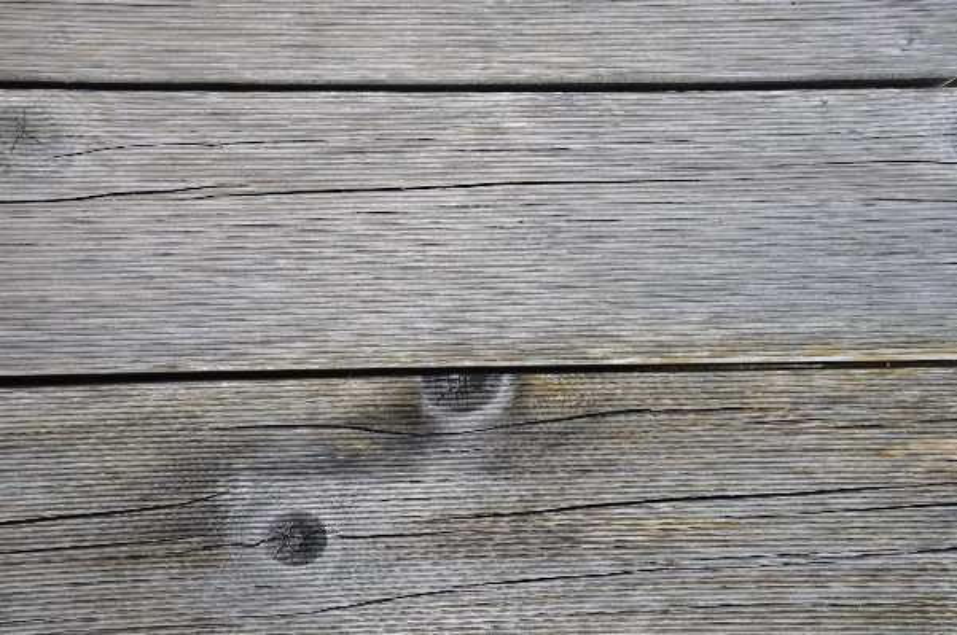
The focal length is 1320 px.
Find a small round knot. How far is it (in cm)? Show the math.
Position in the image: (295, 538)
Edge pixels: (260, 543), (325, 533)
Size in pixels = sqrt((325 - 260)^2 + (543 - 533)^2) = 66 px
Real size: about 3.4 cm
Depth = focal length * real size / size in pixels = 1320 * 3.4 / 66 = 68.0 cm
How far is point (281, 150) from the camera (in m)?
0.693
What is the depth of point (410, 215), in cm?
69.2
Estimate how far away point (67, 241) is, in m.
0.680
